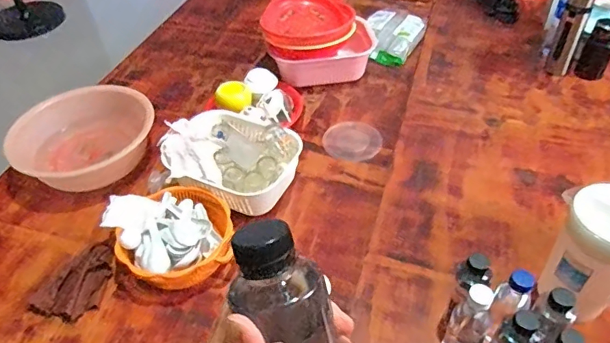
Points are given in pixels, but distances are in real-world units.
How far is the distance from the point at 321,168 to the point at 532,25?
907 mm

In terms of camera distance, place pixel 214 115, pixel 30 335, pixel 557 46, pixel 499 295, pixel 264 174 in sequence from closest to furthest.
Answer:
pixel 499 295, pixel 30 335, pixel 264 174, pixel 214 115, pixel 557 46

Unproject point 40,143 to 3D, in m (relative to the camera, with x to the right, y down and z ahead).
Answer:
(-0.650, -0.069, 1.170)

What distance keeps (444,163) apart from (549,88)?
43.7 cm

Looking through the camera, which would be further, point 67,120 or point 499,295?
point 67,120

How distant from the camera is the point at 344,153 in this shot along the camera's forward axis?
3.770 feet

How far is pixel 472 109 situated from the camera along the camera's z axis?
4.074 ft

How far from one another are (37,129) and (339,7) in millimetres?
848

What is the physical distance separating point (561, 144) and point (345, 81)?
1.907 feet

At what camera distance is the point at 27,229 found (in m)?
1.029

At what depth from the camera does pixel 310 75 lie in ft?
4.364

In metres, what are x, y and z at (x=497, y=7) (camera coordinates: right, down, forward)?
(0.657, -0.561, 1.623)

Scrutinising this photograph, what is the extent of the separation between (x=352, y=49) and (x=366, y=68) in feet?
0.339

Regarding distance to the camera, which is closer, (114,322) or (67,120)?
(114,322)

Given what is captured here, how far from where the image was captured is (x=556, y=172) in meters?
1.054

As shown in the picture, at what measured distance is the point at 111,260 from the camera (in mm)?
929

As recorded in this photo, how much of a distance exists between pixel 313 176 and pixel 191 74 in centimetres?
57.7

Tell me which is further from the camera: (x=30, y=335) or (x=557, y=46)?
(x=557, y=46)

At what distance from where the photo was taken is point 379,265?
2.981 ft

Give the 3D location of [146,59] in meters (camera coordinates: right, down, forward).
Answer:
(-0.499, -0.354, 1.502)

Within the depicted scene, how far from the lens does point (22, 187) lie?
3.642ft

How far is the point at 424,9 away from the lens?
163.3 centimetres

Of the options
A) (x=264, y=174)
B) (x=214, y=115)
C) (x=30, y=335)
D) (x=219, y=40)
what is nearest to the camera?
(x=30, y=335)
